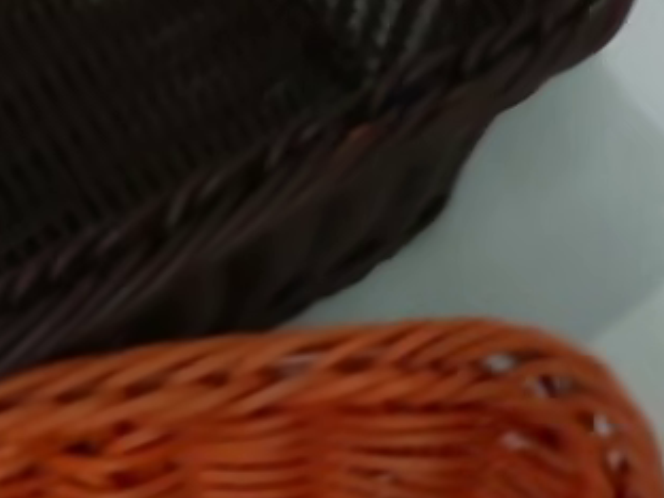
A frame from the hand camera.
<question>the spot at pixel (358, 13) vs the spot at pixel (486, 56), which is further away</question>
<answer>The spot at pixel (358, 13)</answer>
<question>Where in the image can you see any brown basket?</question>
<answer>(135, 73)</answer>
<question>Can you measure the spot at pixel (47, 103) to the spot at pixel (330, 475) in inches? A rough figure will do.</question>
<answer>7 inches</answer>
